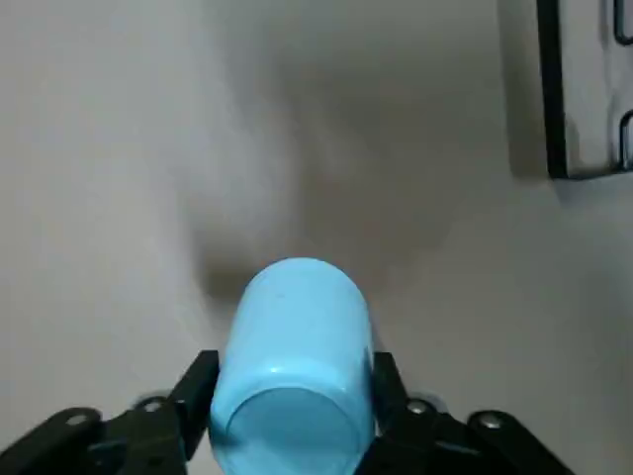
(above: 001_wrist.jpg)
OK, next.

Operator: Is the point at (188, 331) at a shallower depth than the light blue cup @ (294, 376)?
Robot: no
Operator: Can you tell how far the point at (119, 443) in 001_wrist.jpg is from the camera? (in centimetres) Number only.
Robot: 9.1
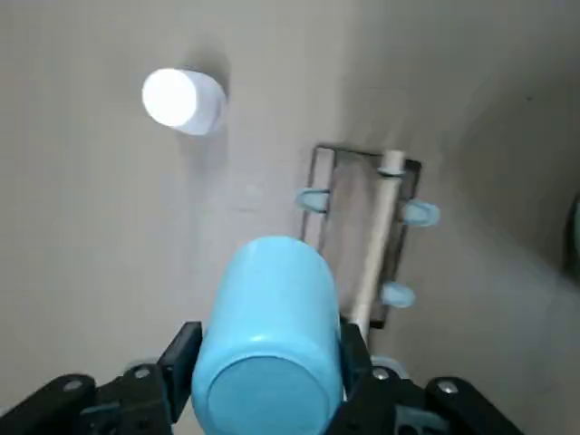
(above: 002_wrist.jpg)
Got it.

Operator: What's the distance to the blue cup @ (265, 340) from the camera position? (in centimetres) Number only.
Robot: 12.3
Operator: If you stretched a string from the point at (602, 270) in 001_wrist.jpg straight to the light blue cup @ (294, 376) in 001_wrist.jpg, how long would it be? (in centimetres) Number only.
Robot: 17.4
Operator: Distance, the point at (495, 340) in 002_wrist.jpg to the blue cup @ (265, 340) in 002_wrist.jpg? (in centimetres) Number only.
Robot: 47.0
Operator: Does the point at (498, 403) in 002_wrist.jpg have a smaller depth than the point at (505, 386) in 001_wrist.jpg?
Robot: no
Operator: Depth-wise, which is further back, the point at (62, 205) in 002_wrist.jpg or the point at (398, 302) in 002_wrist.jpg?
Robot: point at (62, 205) in 002_wrist.jpg
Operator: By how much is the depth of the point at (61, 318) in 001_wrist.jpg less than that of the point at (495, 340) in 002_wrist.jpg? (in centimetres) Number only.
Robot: 27.3
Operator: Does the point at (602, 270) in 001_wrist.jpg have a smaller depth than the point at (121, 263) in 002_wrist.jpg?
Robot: yes
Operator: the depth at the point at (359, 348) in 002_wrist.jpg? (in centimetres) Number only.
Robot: 12.2
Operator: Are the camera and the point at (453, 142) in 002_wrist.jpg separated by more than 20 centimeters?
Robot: yes
